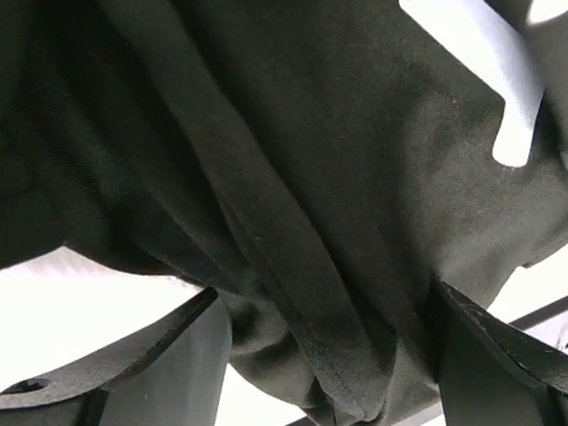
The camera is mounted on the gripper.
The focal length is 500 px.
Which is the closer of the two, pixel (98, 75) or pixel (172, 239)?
pixel (98, 75)
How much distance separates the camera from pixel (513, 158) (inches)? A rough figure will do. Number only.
6
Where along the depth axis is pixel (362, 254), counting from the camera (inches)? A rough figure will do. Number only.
5
